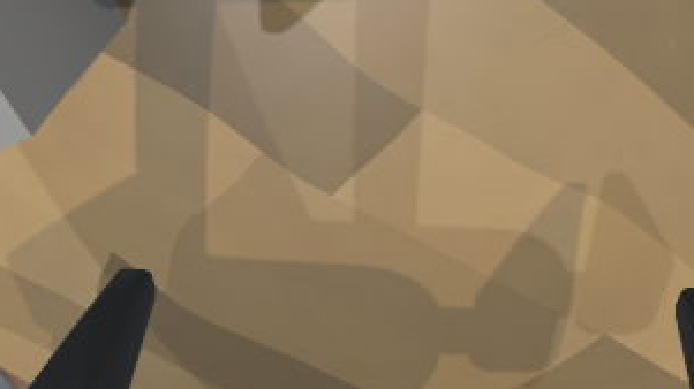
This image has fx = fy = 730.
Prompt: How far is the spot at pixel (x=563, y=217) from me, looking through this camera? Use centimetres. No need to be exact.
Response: About 20 cm.

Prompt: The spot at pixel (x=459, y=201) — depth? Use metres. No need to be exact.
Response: 0.20 m from the camera.

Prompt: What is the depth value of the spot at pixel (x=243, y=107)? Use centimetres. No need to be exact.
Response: Its depth is about 19 cm.

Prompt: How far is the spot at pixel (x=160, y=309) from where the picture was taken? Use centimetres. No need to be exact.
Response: The camera is 25 cm from the spot at pixel (x=160, y=309).

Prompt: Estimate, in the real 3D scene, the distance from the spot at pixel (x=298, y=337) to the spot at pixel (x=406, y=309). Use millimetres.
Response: 41 mm

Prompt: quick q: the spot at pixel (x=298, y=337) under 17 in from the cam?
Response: Yes.

